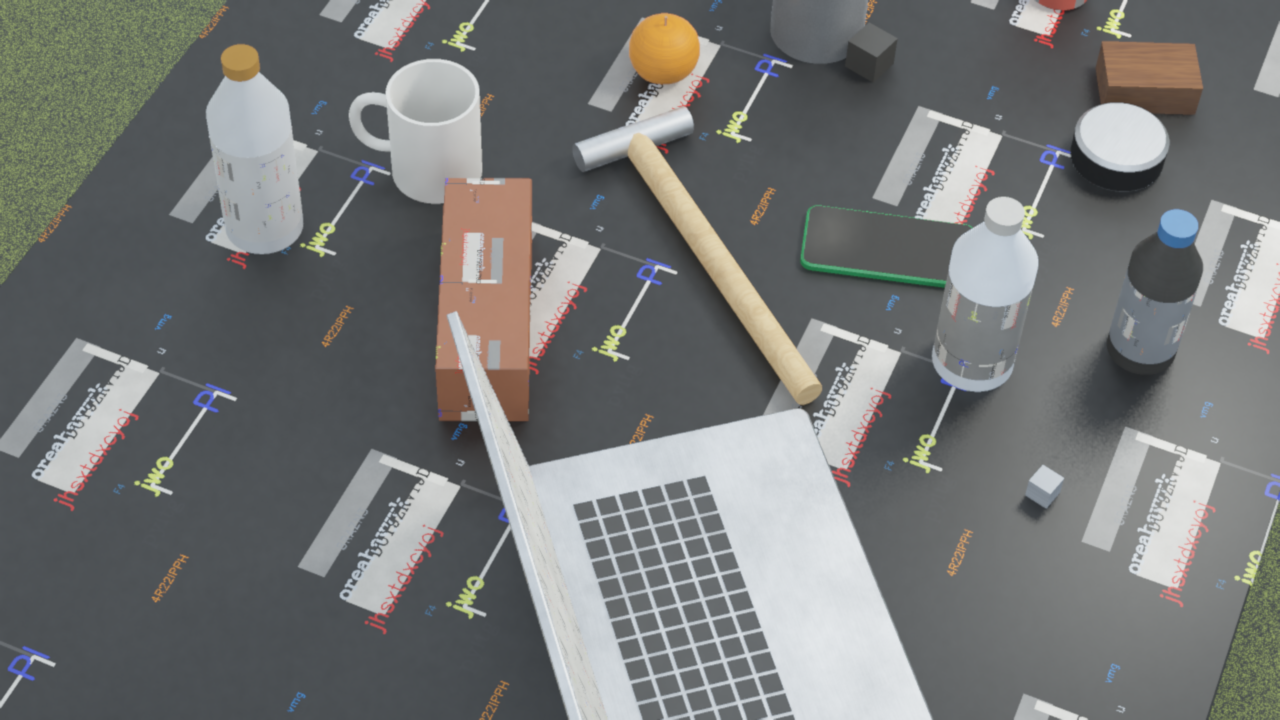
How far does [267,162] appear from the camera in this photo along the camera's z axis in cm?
198.6

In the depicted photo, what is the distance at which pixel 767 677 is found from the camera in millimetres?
1806

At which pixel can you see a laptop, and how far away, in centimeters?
(699, 574), 186.2 centimeters

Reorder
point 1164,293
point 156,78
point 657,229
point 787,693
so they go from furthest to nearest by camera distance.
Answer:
1. point 156,78
2. point 657,229
3. point 1164,293
4. point 787,693

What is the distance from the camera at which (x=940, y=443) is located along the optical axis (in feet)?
6.443

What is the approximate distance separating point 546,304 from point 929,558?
403mm

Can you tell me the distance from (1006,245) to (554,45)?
0.557m

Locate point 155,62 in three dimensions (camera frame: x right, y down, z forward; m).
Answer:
(-0.672, -0.413, 3.293)

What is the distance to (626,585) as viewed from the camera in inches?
72.99

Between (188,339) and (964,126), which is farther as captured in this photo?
(964,126)

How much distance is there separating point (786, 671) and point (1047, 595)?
22.5 cm

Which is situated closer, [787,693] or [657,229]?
[787,693]

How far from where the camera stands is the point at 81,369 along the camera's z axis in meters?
1.988

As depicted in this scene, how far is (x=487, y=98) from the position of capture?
7.204ft

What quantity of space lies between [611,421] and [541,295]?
0.486ft

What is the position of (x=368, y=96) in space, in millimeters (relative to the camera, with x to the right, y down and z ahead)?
(-237, -230, 2074)

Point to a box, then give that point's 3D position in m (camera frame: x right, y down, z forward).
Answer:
(486, 292), at (-0.127, -0.056, 1.959)

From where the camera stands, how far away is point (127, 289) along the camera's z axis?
204.3 centimetres

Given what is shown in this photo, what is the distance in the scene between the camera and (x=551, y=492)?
1.908 meters
